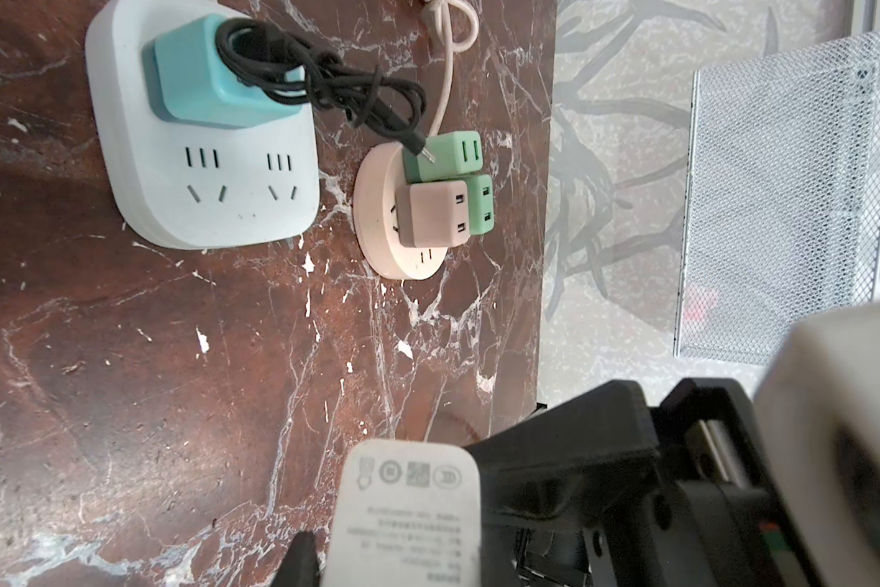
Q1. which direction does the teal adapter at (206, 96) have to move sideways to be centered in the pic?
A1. right

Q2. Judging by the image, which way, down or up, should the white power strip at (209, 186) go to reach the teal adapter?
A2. up

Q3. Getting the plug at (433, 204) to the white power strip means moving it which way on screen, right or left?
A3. left

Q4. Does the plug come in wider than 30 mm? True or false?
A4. True

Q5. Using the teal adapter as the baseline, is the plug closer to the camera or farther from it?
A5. farther

